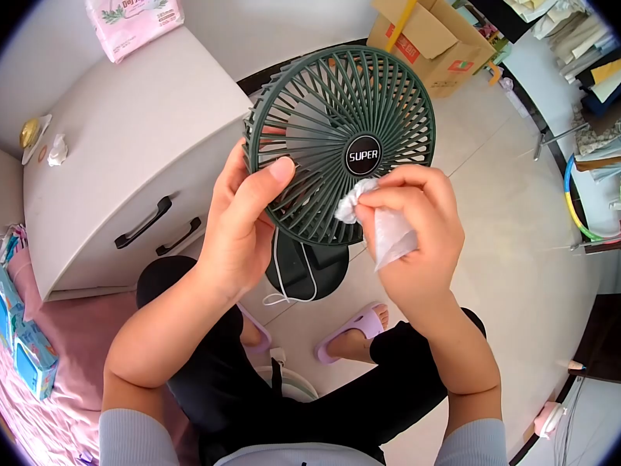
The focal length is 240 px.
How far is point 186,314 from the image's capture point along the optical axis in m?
0.175

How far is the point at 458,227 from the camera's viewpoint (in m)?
0.150

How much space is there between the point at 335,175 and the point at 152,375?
0.275m

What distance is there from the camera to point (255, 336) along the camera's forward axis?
1.988 ft

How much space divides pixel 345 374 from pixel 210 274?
0.638 m

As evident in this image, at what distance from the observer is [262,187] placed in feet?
0.449

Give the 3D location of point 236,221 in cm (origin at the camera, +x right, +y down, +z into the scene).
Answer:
(-4.7, -0.8, 14.6)

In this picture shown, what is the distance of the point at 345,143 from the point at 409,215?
66 mm

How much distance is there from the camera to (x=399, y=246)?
0.164m

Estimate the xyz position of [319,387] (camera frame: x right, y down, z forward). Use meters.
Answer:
(0.026, 0.471, 0.620)

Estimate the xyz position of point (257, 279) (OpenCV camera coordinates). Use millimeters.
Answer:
(-45, 40, 198)

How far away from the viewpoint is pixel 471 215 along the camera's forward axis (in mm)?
1893

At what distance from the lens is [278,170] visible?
13.9 centimetres

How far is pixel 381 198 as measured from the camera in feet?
0.533

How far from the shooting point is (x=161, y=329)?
0.176 m
